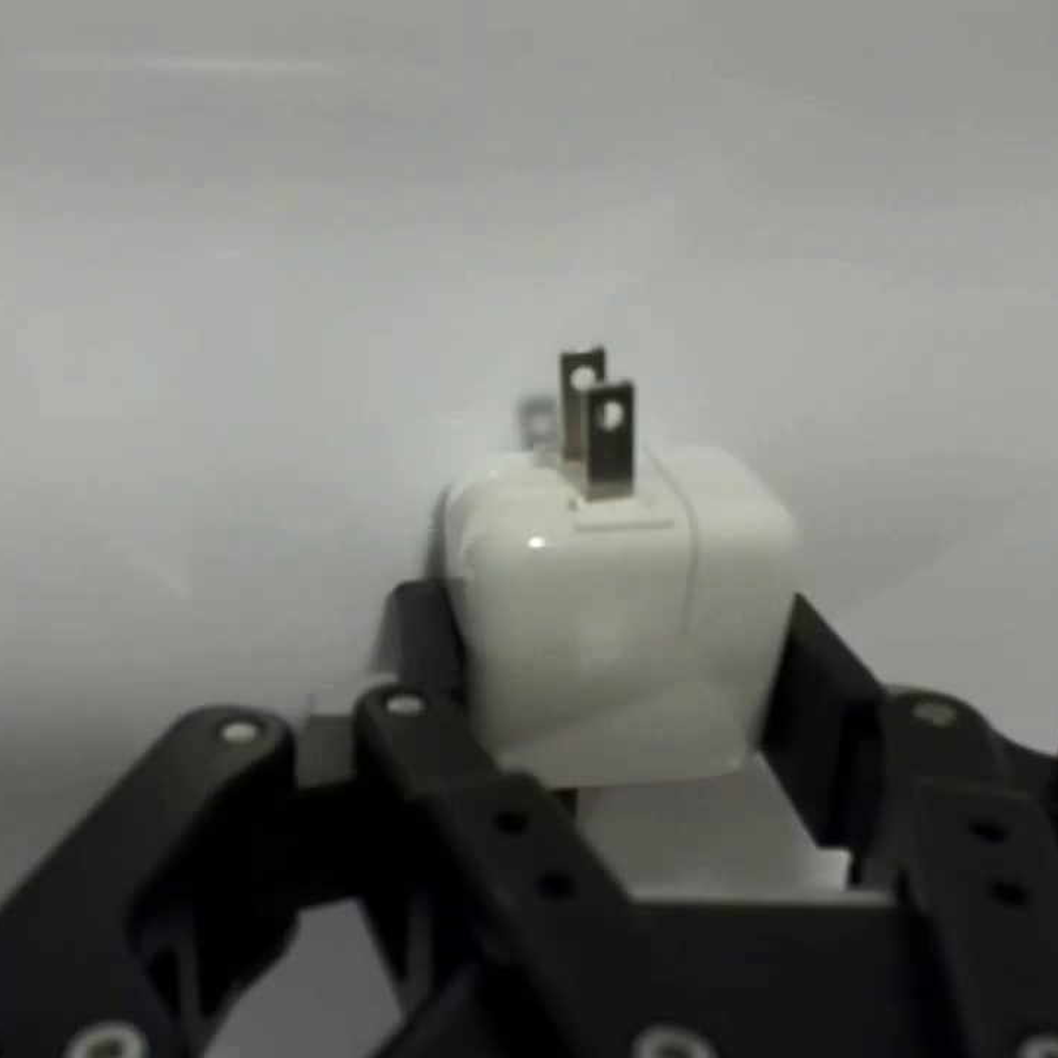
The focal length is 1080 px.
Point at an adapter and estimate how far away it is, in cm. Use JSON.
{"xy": [622, 548], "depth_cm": 14.0}
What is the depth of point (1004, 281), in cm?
18.3
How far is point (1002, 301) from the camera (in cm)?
18.5
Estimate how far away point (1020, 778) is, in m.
0.121
